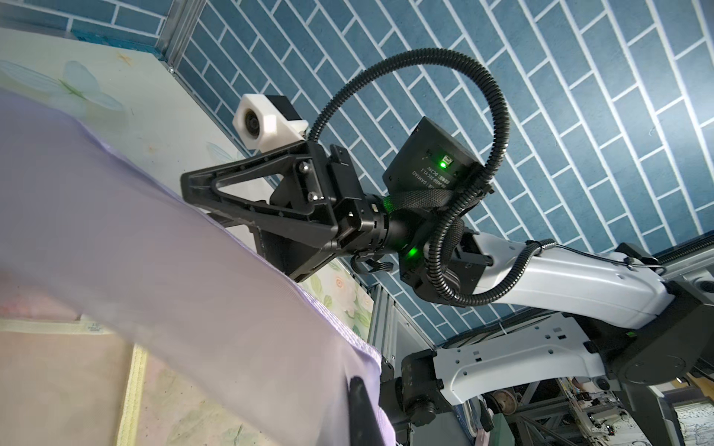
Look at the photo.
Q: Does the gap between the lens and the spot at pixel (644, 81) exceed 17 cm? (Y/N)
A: Y
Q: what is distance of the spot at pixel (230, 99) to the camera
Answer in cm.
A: The camera is 59.3 cm from the spot at pixel (230, 99).
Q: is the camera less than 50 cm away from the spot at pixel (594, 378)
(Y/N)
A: Y
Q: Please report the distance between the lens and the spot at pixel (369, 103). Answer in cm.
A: I'd say 52.8 cm.
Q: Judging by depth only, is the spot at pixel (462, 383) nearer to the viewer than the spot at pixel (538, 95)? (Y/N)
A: Y
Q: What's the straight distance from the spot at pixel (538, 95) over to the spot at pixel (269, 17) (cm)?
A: The distance is about 53.9 cm.
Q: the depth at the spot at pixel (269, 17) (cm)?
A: 50.8 cm or so.
